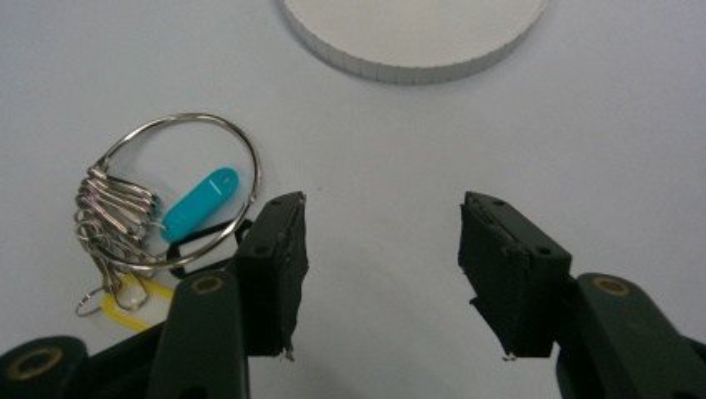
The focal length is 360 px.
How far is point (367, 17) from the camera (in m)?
0.202
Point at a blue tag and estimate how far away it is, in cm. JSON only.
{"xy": [213, 190], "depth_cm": 18.4}
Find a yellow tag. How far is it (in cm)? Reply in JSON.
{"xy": [139, 320], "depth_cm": 17.3}
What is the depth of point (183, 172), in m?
0.194
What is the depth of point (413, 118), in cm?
19.9
